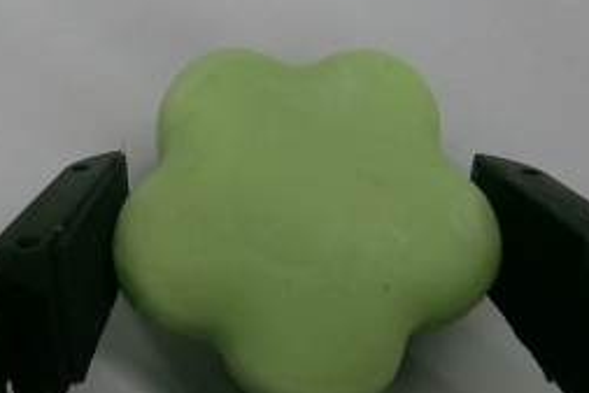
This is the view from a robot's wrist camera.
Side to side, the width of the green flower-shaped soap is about 5 cm.
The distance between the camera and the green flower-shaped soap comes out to 7 cm.
